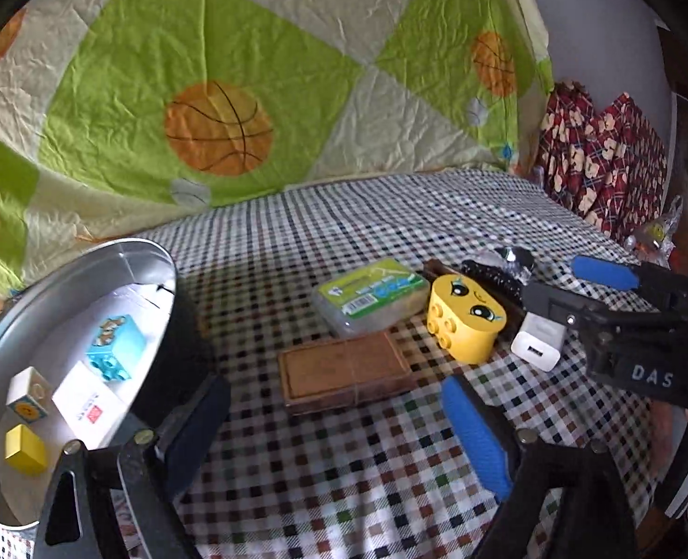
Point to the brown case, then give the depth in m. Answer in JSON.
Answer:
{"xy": [346, 374], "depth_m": 0.154}

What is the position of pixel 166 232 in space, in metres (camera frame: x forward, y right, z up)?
(0.369, -0.267, 0.075)

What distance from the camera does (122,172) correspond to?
308 mm

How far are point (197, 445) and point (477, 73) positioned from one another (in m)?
0.667

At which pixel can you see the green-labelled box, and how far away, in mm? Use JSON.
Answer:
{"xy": [371, 295], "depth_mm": 196}

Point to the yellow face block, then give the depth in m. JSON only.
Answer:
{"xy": [465, 318], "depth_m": 0.167}

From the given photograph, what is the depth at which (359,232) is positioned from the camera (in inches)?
12.88

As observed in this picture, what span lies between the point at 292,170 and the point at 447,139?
12.04 inches

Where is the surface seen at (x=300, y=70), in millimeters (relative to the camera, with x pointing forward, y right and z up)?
(332, -60, 306)

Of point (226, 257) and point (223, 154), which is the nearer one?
point (226, 257)

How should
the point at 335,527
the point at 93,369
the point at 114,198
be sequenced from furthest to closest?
the point at 114,198
the point at 93,369
the point at 335,527

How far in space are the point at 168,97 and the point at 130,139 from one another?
8.0 centimetres

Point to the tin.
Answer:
[89, 257]

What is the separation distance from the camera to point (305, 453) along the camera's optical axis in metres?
0.131

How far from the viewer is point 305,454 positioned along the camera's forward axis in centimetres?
13.0

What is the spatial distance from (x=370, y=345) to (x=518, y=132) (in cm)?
63.4

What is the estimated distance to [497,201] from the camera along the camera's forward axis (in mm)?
420

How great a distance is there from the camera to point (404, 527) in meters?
0.093

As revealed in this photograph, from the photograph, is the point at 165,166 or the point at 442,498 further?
the point at 165,166

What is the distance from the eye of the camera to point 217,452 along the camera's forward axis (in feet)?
0.420

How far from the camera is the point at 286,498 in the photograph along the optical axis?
0.358 ft
